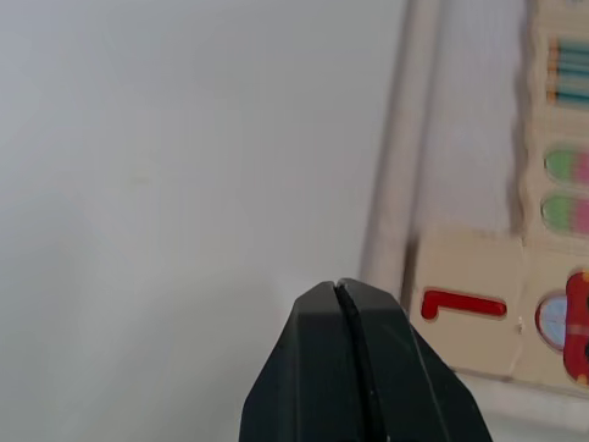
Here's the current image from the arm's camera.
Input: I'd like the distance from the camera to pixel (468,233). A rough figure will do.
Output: 13 cm.
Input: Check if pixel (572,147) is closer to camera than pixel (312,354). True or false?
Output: False.
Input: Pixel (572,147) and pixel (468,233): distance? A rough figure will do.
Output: 4 cm.
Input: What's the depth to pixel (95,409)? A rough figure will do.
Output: 11 cm.
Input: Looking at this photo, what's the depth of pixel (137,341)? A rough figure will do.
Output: 12 cm.
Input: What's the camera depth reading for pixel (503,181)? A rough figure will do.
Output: 13 cm.
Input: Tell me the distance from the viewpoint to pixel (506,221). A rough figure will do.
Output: 13 cm.
